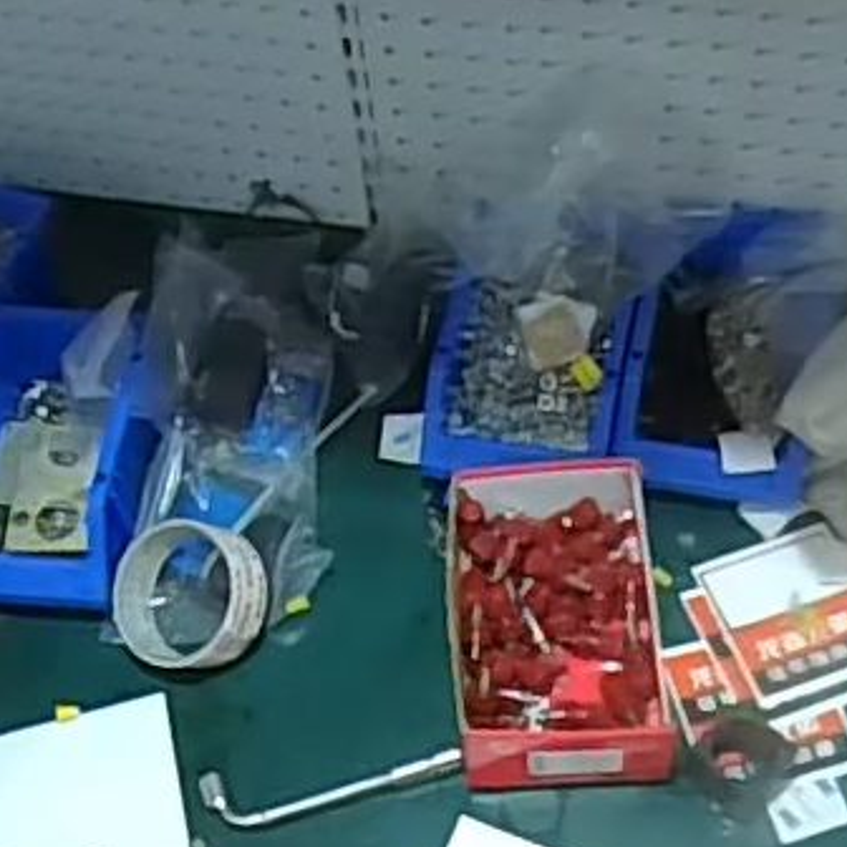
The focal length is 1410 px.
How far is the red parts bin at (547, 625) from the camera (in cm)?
79.6
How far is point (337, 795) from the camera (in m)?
0.771
